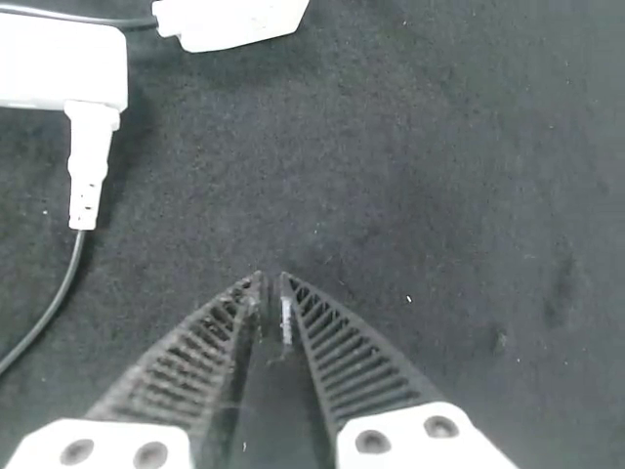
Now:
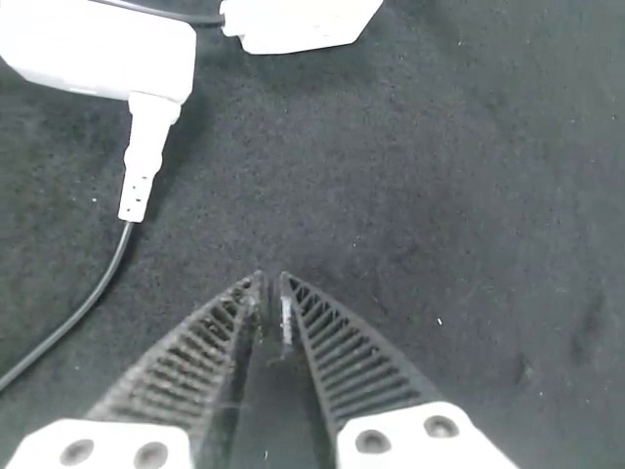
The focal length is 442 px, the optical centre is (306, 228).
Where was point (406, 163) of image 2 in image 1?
[361, 146]
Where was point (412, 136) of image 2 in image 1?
[364, 119]
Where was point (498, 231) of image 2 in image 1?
[460, 204]
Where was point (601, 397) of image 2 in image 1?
[580, 358]
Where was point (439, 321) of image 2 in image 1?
[409, 299]
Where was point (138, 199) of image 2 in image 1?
[87, 207]
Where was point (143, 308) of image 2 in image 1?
[104, 314]
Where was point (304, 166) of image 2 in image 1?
[256, 159]
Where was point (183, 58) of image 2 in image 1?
[112, 61]
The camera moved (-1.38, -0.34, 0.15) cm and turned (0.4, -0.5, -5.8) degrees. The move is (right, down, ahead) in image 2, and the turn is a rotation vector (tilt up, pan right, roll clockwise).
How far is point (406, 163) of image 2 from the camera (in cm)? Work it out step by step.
In image 1: (361, 146)
Lens distortion: small
Without the rotation = (361, 146) rotated by (-0.4, 0.5, 5.8) degrees = (373, 155)
Parallax in x = 373 - 406 = -33 px
Pixels from centre = 373 - 306 = 67 px
Depth = (focal length * move right - pixels from centre * move ahead) / parallax = (442 * (-1.38) - 67 * 0.15) / (-33) = (-609.96 - 10.05) / (-33) = -620.01 / (-33) = 18.8 cm
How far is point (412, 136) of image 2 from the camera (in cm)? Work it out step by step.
In image 1: (364, 119)
Lens distortion: small
Without the rotation = (364, 119) rotated by (-0.4, 0.5, 5.8) degrees = (378, 129)
Parallax in x = 378 - 412 = -34 px
Pixels from centre = 378 - 306 = 72 px
Depth = (focal length * move right - pixels from centre * move ahead) / parallax = (442 * (-1.38) - 72 * 0.15) / (-34) = (-609.96 - 10.8) / (-34) = -620.76 / (-34) = 18.3 cm
